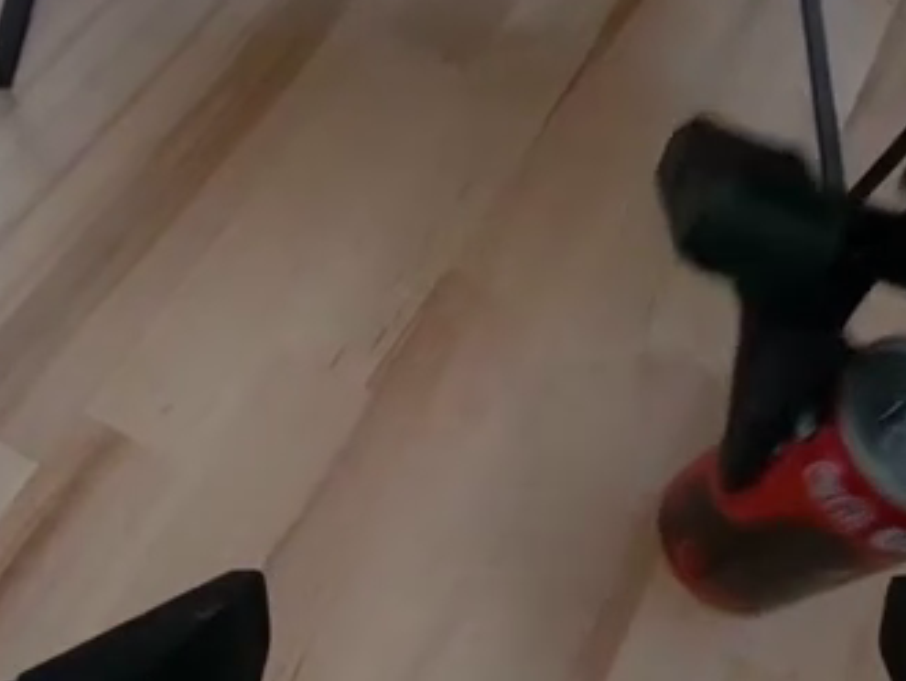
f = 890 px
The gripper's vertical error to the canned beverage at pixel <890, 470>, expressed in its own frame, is 1.2 in down.
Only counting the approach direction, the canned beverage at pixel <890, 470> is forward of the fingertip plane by 5.2 in.
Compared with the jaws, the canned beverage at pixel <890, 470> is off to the right.
